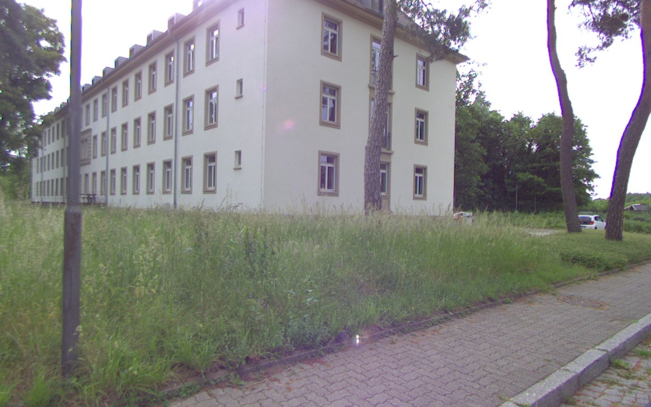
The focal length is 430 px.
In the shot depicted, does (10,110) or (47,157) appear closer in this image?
(10,110)

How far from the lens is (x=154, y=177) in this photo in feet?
96.1

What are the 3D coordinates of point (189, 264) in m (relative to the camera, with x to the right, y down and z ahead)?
(-1.40, 0.61, 4.33)

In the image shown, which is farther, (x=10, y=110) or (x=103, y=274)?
(x=10, y=110)

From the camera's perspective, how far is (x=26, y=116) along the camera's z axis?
39.7m

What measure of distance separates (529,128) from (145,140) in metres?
56.9

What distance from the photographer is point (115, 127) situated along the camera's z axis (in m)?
35.7

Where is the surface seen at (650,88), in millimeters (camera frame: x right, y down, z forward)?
(10739, -3672, 14809)

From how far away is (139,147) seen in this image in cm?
3162

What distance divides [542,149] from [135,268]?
2911 inches

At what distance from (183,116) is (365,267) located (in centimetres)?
2290

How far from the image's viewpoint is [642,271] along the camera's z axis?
35.9ft

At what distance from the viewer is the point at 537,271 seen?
8387mm

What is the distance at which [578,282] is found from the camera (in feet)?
28.2

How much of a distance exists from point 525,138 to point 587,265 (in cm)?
6326

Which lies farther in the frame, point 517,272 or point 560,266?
point 560,266

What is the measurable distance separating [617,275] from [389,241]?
249 inches

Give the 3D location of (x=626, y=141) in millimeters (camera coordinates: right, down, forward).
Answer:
(10396, -2075, 15440)

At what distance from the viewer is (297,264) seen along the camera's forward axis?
20.4ft

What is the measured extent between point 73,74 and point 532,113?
3241 inches

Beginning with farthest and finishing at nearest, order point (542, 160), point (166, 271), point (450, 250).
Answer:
point (542, 160) → point (450, 250) → point (166, 271)

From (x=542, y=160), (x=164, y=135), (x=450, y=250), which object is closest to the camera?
(x=450, y=250)

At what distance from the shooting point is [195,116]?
24950mm
